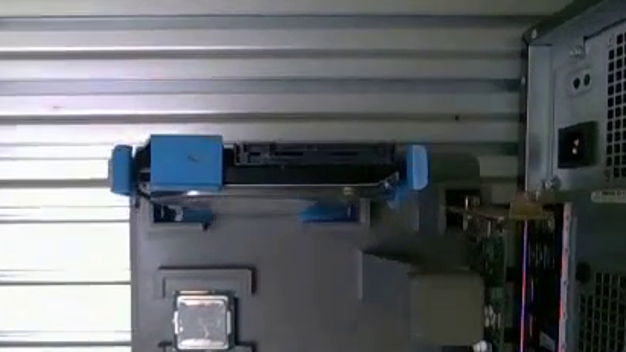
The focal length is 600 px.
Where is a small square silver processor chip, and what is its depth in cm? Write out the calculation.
Position in the image: (203, 313)
Opposite edges: (174, 322), (232, 322)
Span in the image = 232 - 174 = 58 px
Real span ≈ 3.5 cm
Distance from the camera = focal length · real span / span in the image = 600 · 3.5 / 58 = 36.2 cm
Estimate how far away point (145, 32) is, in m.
0.372
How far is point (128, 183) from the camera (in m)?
0.215
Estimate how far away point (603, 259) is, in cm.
29.2
